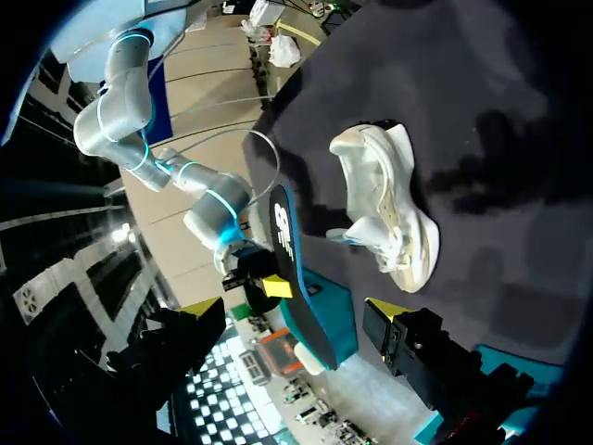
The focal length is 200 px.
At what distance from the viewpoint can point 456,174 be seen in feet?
0.653

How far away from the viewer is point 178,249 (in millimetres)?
2061

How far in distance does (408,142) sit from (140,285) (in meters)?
8.303

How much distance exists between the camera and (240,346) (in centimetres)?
672.8

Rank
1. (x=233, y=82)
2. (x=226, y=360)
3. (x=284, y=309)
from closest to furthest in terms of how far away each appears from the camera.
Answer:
(x=284, y=309), (x=233, y=82), (x=226, y=360)

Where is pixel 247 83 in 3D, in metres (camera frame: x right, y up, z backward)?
(-0.589, 1.791, -1.918)

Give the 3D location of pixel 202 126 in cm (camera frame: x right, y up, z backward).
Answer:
(-100.3, 109.2, -175.2)

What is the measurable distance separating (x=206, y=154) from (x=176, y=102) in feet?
2.491

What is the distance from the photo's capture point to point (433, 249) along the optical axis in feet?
0.828

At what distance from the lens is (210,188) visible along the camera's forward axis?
1.410 ft

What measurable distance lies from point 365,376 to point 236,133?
3865 mm

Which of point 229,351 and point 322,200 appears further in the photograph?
point 229,351

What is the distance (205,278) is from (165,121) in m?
1.926

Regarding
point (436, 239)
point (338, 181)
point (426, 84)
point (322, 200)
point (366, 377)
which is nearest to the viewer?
point (426, 84)

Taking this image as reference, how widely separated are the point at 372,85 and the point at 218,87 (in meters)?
2.293

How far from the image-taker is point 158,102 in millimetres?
1165

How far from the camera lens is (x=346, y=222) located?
467 millimetres

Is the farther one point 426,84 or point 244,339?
point 244,339

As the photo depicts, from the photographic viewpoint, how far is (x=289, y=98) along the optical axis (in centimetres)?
47.6

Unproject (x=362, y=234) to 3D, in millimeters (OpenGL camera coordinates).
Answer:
(79, -8, -219)

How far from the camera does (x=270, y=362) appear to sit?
2.569m

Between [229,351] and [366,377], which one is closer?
[366,377]

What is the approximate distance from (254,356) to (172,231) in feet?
7.596
